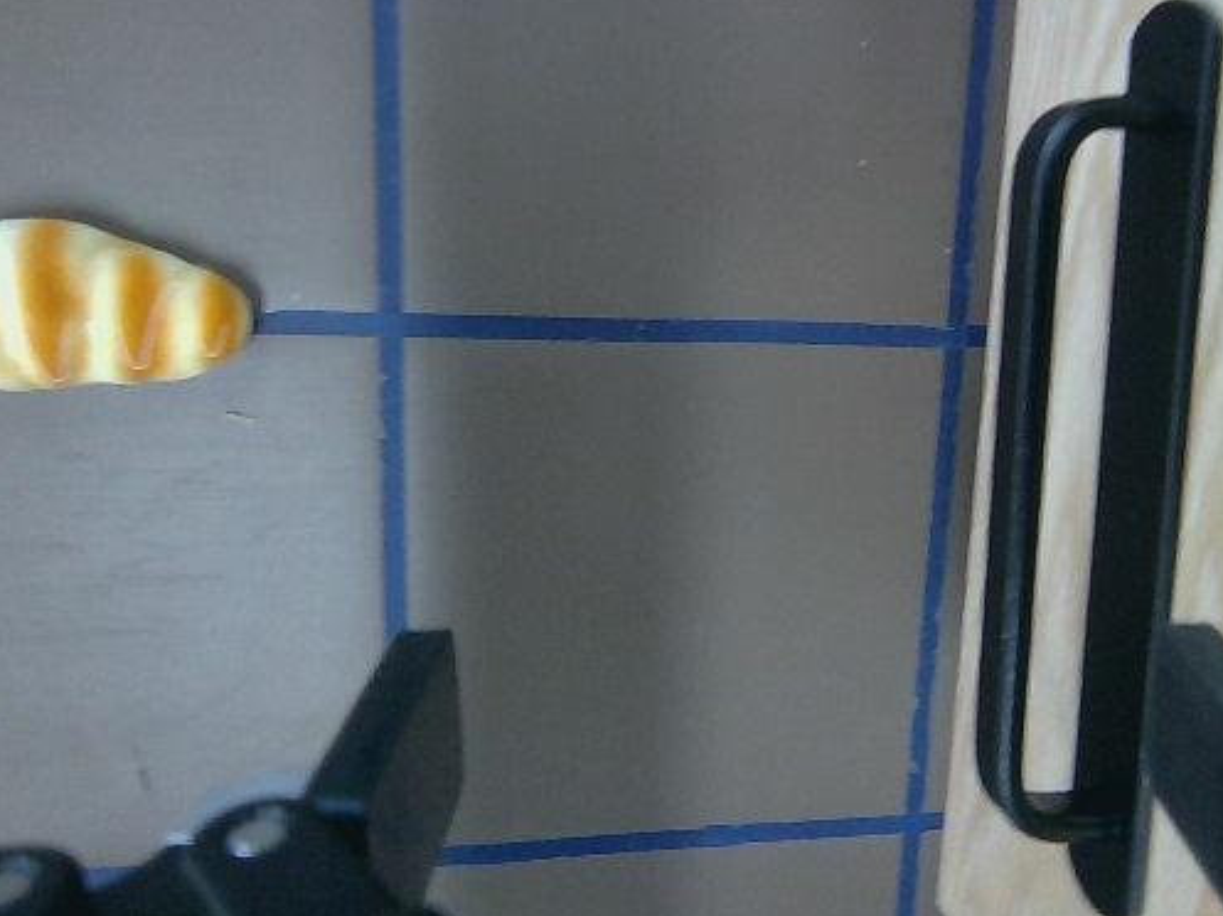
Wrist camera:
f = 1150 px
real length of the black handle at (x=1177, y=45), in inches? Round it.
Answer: 8
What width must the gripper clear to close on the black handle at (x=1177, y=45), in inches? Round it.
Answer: 2
